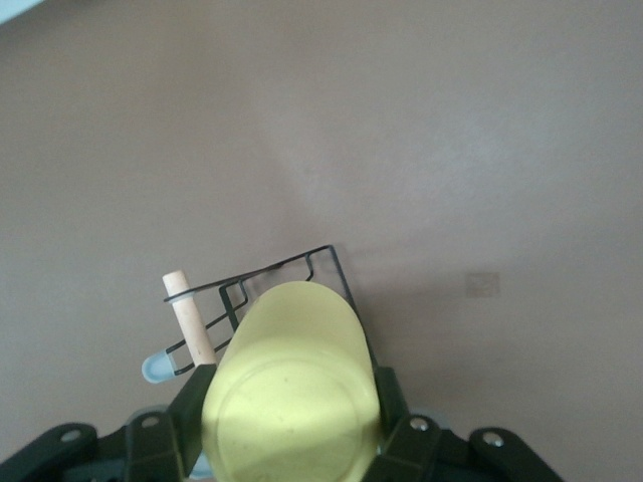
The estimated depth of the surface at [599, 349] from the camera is 337 millimeters.
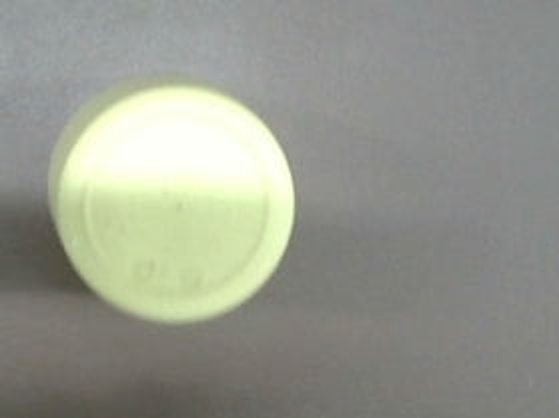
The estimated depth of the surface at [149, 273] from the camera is 181 millimeters.
